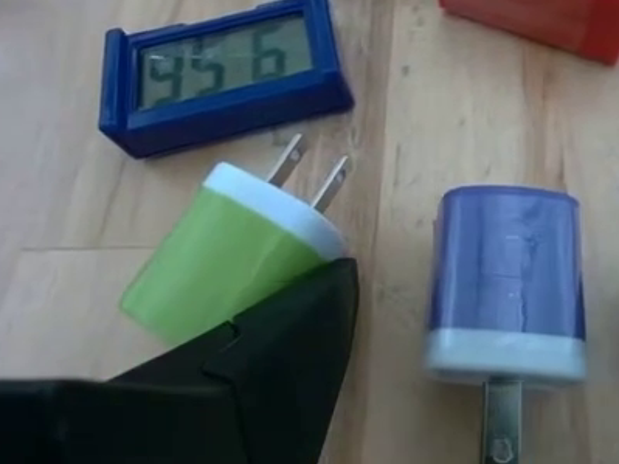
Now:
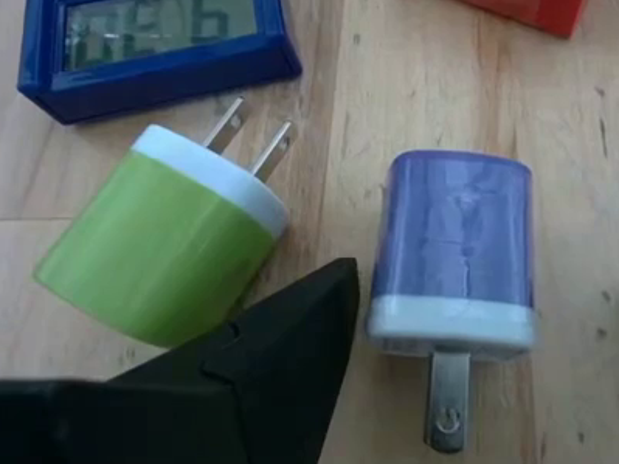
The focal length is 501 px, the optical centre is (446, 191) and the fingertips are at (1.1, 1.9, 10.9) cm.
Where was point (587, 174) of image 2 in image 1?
out of view
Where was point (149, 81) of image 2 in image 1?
[214, 117]
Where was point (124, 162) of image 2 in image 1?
[197, 197]
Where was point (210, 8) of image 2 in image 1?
[268, 47]
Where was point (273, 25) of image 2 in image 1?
[328, 62]
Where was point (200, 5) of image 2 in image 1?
[259, 44]
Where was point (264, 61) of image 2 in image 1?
[319, 95]
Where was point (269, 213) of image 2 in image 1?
[328, 244]
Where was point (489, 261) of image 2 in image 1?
[541, 294]
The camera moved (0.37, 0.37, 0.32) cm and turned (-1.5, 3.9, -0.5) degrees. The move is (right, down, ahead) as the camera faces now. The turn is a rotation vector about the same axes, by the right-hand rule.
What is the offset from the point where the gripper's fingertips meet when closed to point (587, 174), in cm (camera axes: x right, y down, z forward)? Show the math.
In image 1: out of view, so can't triangulate
Depth by eye ≈ 11.9 cm
Right of the camera = (x − centre x) × depth / focal length = (587 − 446) × 11.9 / 501 = 3.3 cm
Down from the camera = (y − centre y) × depth / focal length = (174 − 191) × 11.9 / 501 = -0.4 cm
Offset = (right, down, depth) − fingertips = (3.3, -0.4, 11.9) − (1.1, 1.9, 10.9) = (2.2, -2.3, 1.0) cm
Between the fingers? no
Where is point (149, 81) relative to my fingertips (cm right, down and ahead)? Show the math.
In image 1: (214, 117)
Lens distortion: small
With the camera's turn undone = (214, 117) rotated by (1.5, -3.9, 0.5) degrees = (171, 98)
Disparity in x = 171 − 149 = 22 px
Pixels from centre = 171 − 446 = -275 px
Depth = (focal length × move right − pixels from centre × move ahead) / disparity = (501 × 0.37 − (-275) × 0.32) / 22 = (185.37 − (-88)) / 22 = 273.37 / 22 = 12.4 cm
Right of the camera = (x − centre x) × depth / focal length = (149 − 446) × 12.4 / 501 = -7.4 cm
Down from the camera = (y − centre y) × depth / focal length = (81 − 191) × 12.4 / 501 = -2.7 cm
Offset = (right, down, depth) − fingertips = (-7.4, -2.7, 12.4) − (1.1, 1.9, 10.9) = (-8.5, -4.6, 1.5) cm
Between the fingers? no
